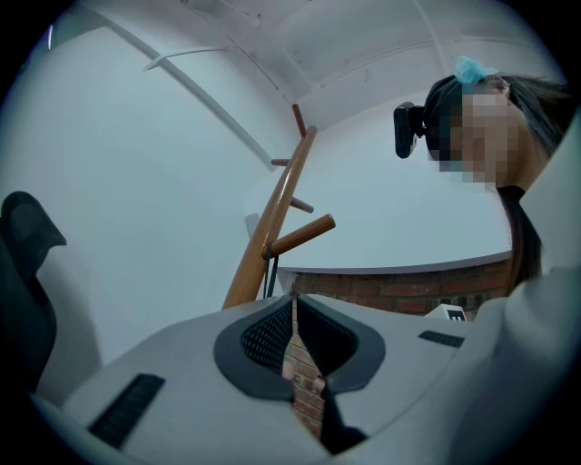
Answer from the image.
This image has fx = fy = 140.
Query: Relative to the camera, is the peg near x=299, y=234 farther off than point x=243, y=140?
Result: No
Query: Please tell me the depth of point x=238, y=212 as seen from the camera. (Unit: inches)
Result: 29.9 in
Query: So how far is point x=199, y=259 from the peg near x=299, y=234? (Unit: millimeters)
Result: 617 mm
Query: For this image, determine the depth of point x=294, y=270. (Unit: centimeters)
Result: 68.5 cm
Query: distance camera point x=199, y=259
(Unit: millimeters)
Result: 561 mm
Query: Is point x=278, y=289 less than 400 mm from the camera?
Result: No
